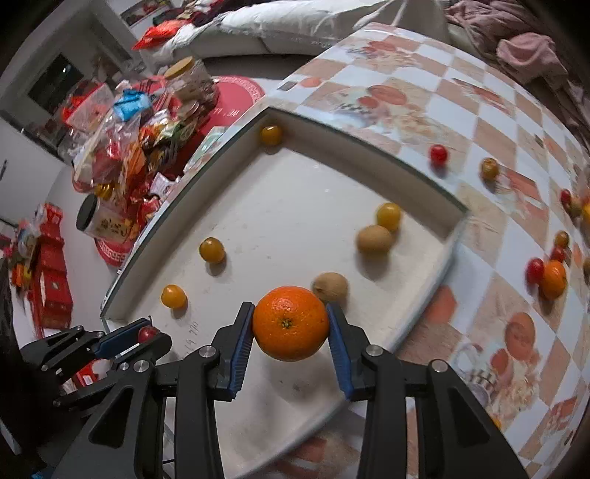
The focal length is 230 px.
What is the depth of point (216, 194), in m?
0.22
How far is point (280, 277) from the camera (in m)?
0.18
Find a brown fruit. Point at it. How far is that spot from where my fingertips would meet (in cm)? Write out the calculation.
Where the fingertips would meet: pixel (291, 314), depth ≈ 12.9 cm
Brown fruit: pixel (331, 286), depth ≈ 14.5 cm
Forward = object depth − fingertip depth = 14.5 − 12.9 = 1.6 cm
Right of the fingertips ≈ 2.6 cm
Down from the fingertips ≈ -1.4 cm
Straight-line distance = √(forward² + right² + down²) = √(1.6² + 2.6² + (-1.4)²) = 3.4 cm
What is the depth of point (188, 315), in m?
0.18
